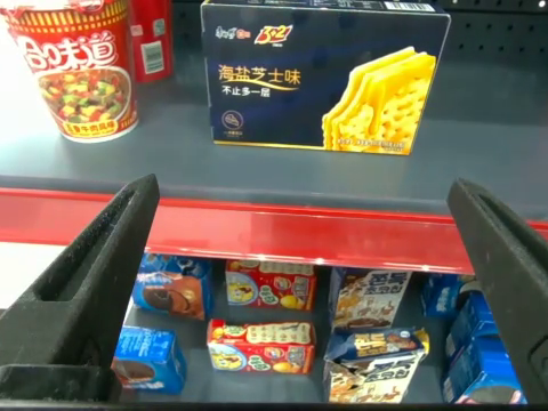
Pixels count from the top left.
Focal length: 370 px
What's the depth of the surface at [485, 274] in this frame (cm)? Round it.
10
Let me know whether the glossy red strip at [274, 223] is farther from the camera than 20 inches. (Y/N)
N.
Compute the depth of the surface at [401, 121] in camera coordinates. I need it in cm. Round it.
26
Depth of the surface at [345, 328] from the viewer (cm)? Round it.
45
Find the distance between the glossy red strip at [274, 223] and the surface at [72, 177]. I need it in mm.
142
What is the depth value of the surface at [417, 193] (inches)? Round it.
10
